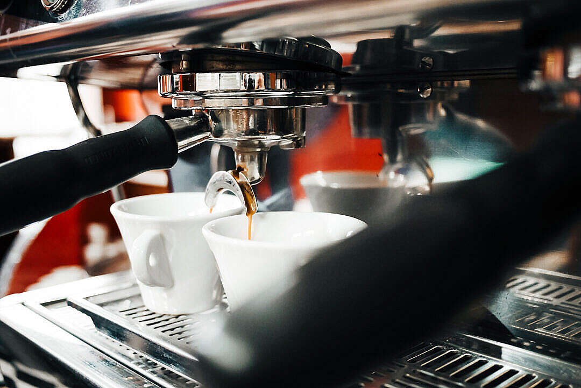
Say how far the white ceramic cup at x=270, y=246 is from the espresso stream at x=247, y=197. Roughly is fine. ~2 in.
